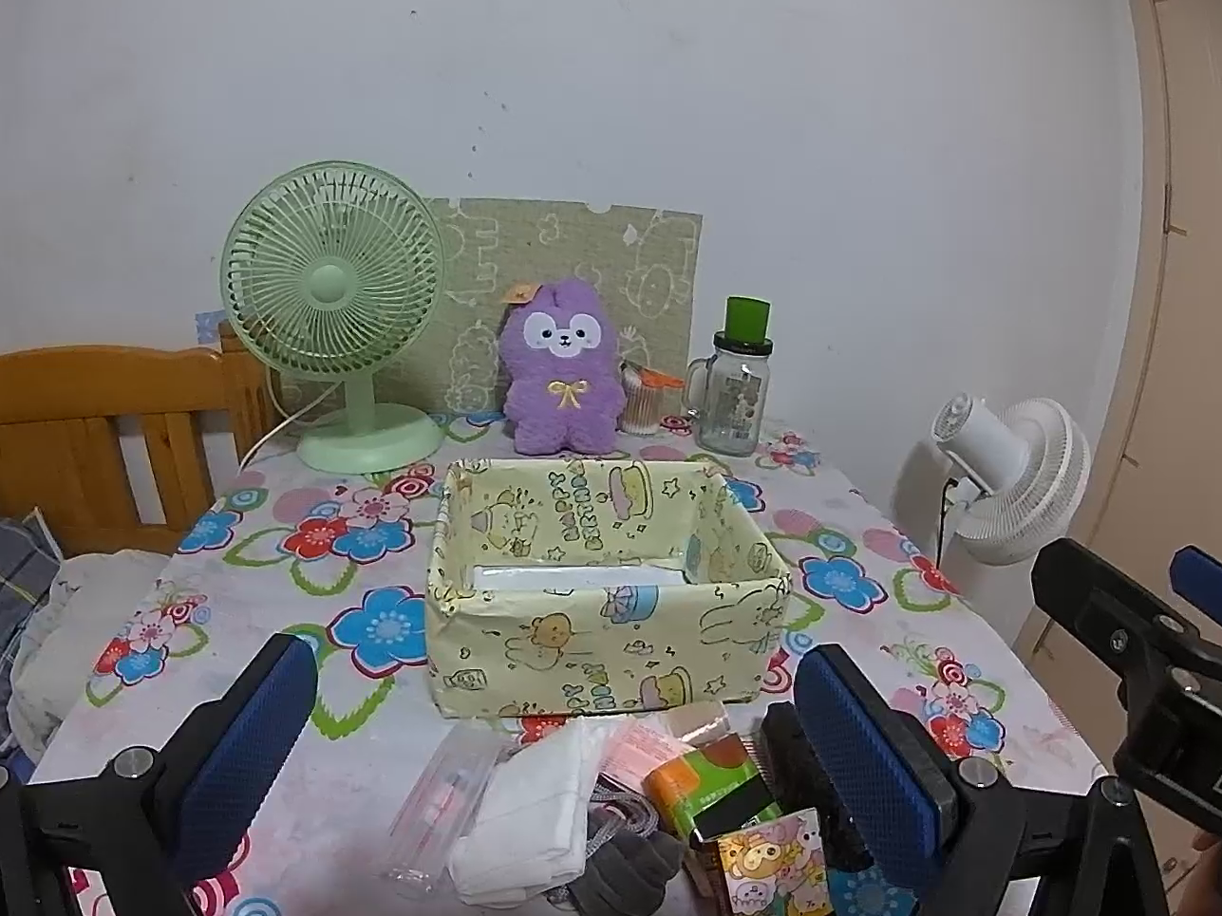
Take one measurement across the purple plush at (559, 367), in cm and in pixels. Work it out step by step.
Real size ≈ 13.0 cm
Endpoints: (509, 371), (619, 363)
Apparent size = sqrt((619 - 509)^2 + (371 - 363)^2) = 110 px
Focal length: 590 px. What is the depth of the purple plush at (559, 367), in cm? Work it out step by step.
Distance from the camera = focal length * real size / apparent size = 590 * 13.0 / 110 = 69.7 cm
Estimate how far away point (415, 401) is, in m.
0.776
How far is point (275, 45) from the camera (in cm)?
53.5
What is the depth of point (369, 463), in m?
0.614
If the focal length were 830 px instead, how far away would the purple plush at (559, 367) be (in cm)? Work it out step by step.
Distance from the camera = focal length * real size / apparent size = 830 * 13.0 / 110 = 98.1 cm
